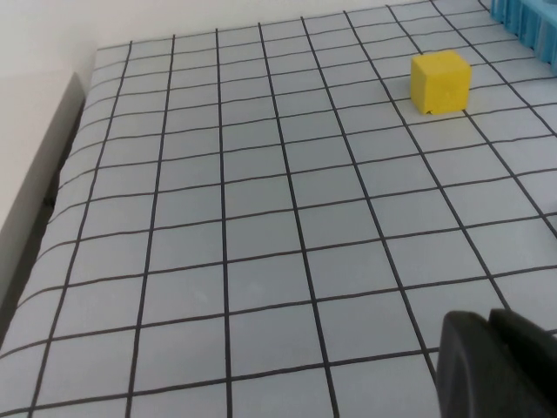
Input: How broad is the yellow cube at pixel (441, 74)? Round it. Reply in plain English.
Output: To fit around the yellow cube at pixel (441, 74), the fingers should spread 5 centimeters.
